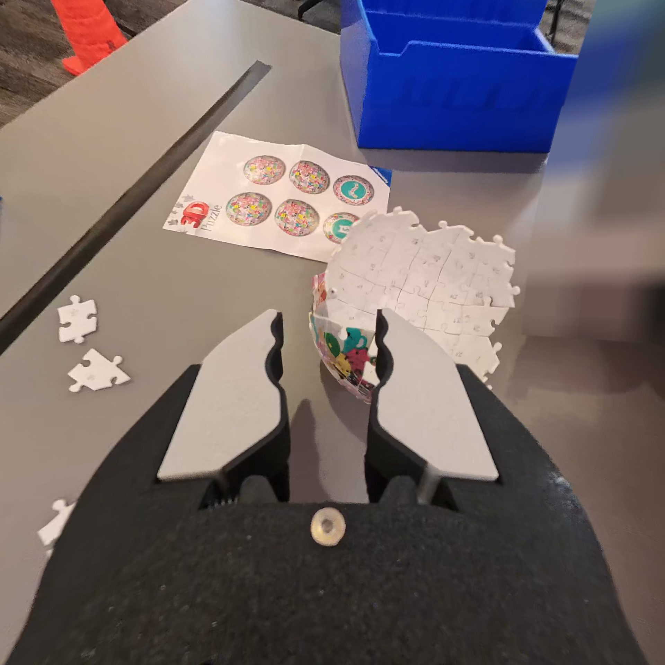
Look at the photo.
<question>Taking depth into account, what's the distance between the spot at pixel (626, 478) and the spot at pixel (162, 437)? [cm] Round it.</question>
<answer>33 cm.</answer>
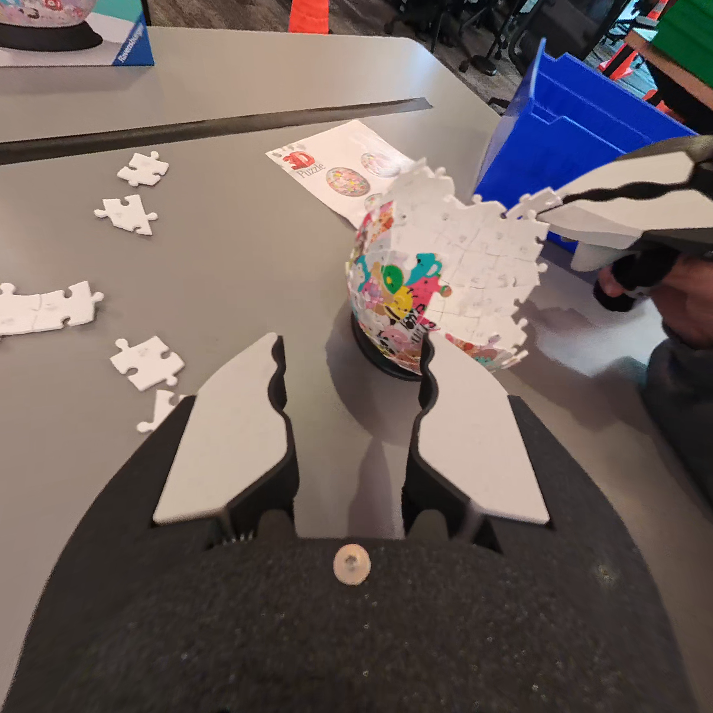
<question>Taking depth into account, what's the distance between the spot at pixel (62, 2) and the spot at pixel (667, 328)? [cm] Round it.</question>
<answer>57 cm.</answer>
